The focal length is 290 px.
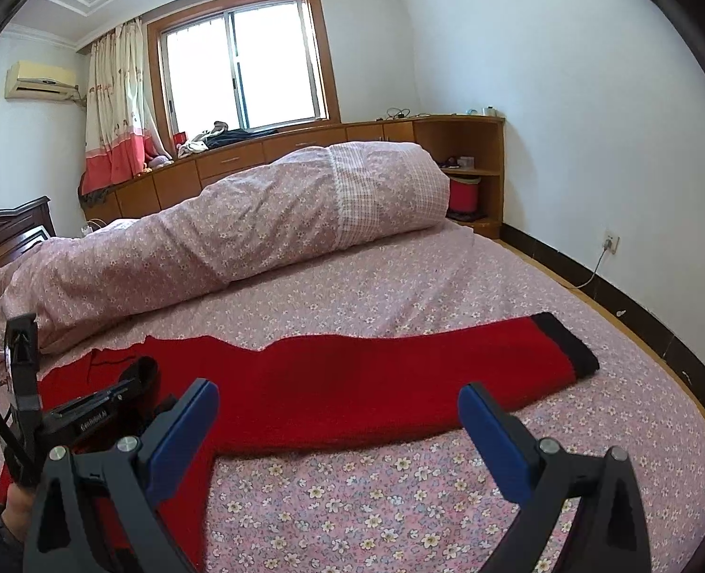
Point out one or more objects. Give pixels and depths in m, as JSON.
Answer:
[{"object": "rolled pink flowered quilt", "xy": [236, 232], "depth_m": 0.470}, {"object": "flowered bedsheet", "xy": [397, 511], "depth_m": 0.161}, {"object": "black cuff", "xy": [567, 345], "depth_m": 0.250}, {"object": "sweater", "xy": [349, 388], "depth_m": 0.259}]

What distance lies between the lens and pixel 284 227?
1.627 ft

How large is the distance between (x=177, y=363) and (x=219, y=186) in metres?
0.379

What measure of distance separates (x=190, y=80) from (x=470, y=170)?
253.2cm

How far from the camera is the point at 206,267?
0.450 metres

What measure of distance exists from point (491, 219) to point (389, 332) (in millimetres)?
1757

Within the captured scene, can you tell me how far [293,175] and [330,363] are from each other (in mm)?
433

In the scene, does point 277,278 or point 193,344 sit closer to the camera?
point 193,344

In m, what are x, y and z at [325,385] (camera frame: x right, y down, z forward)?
(-0.025, 0.094, 0.264)

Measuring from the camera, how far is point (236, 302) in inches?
17.70

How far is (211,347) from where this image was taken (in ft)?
1.098

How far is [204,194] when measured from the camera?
0.508 meters

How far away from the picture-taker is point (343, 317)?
0.381m

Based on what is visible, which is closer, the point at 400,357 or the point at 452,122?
the point at 400,357

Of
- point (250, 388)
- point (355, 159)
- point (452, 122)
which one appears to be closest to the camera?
point (250, 388)

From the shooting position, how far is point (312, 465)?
203mm

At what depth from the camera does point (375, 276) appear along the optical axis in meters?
0.462

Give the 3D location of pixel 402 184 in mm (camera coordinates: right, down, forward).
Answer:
(104, -211, 568)
